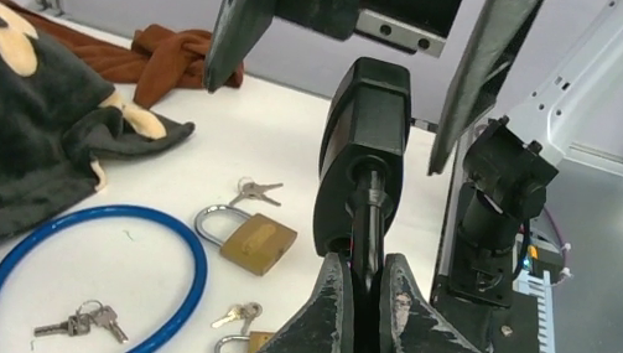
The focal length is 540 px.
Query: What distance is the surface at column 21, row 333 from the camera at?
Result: 0.453 meters
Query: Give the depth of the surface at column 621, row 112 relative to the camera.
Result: 0.771 meters
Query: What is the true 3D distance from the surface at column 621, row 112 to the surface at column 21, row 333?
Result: 0.806 meters
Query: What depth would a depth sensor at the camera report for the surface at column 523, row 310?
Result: 0.536 meters
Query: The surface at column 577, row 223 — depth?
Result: 0.668 meters
